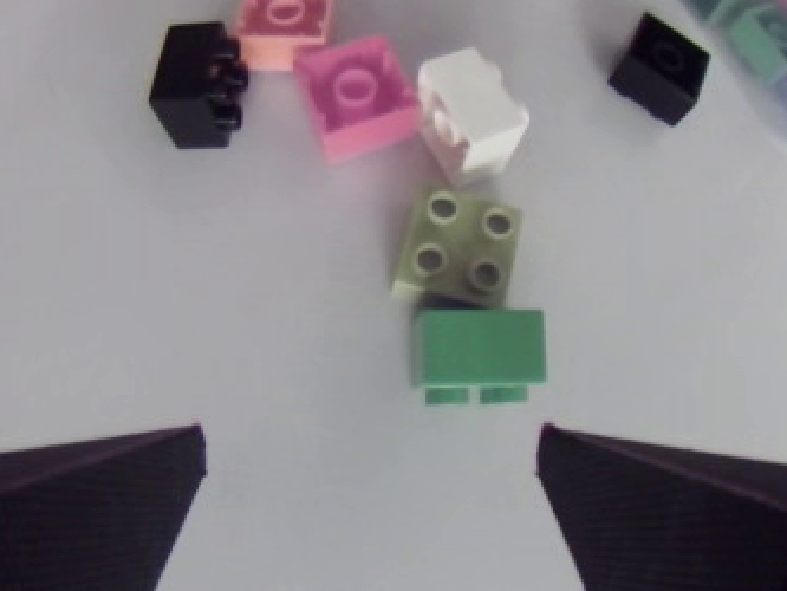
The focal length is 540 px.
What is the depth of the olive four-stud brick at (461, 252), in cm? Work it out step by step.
Physical size ≈ 3.1 cm
Edge pixels: (404, 238), (512, 265)
Apparent size = √((512 - 404)² + (265 - 238)²) = 111 px
Distance from the camera = focal length · physical size / apparent size = 540 · 3.1 / 111 = 15.1 cm
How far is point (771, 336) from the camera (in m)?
0.17
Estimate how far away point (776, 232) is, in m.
0.17
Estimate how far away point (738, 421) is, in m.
0.16
